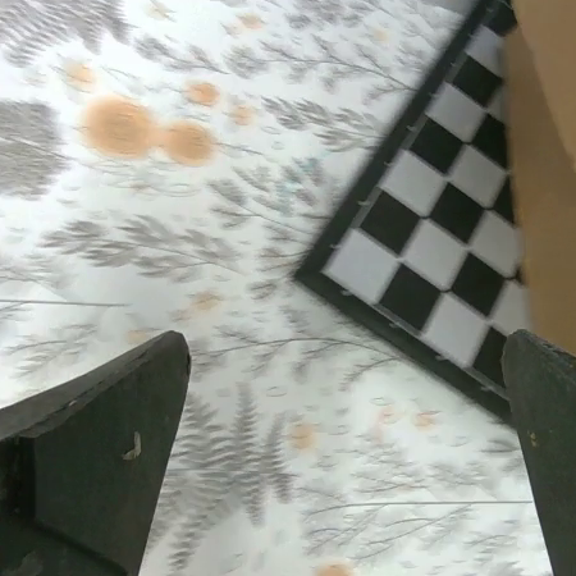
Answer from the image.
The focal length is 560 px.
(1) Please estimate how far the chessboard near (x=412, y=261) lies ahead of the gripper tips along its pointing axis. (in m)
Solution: About 0.149 metres.
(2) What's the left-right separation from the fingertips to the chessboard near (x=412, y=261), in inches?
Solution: 1.6 inches right, roughly.
